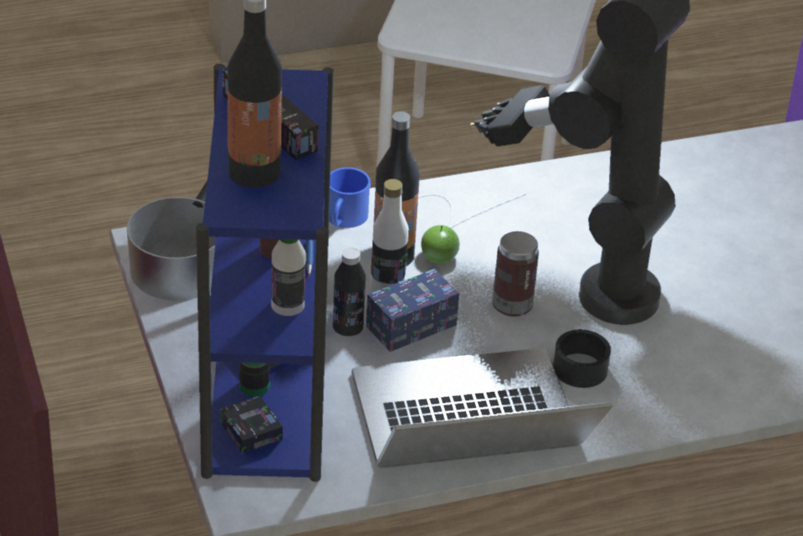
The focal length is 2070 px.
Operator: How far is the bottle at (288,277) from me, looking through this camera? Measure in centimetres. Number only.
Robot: 309
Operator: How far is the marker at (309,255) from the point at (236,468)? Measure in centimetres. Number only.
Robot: 35
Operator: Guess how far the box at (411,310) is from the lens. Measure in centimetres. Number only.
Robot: 345
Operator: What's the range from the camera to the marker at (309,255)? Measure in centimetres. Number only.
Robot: 324
